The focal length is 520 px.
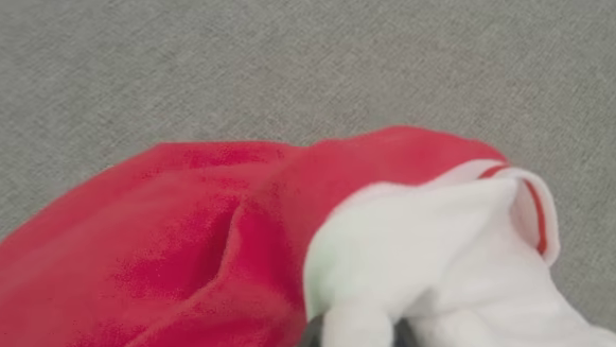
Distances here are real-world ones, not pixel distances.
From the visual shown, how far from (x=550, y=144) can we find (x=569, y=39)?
7.3cm

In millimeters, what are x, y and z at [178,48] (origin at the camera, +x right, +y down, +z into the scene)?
(-57, -55, 248)

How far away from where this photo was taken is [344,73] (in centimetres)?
24.1

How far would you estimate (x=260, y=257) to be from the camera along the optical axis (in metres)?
0.119

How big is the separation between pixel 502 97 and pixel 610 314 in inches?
4.24

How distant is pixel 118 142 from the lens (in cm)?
21.6

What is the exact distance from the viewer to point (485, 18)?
268mm

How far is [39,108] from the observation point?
0.749ft

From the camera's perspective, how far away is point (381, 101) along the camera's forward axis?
23.2 centimetres

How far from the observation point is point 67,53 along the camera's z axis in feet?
0.811

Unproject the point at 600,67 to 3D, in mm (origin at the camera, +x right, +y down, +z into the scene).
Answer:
(148, -54, 257)

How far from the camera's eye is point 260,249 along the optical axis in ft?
0.392

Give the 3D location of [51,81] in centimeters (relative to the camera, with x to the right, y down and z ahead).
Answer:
(-10.8, -3.8, 23.8)

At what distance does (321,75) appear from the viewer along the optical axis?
239 mm
